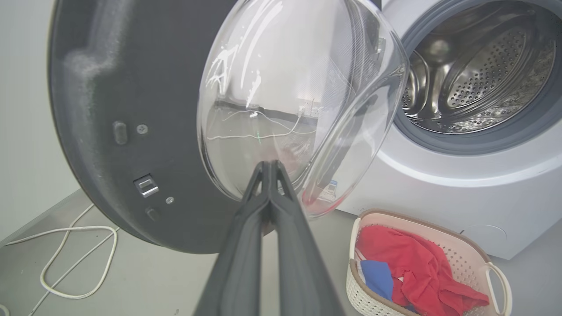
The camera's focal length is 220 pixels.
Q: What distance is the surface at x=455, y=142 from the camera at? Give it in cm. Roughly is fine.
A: 49 cm.
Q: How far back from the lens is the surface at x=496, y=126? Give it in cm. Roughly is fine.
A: 46 cm.
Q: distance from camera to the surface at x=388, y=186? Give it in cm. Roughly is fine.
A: 59 cm.
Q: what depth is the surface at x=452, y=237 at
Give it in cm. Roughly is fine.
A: 51 cm.
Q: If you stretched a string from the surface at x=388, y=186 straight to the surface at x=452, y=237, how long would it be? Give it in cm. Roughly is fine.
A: 19 cm.
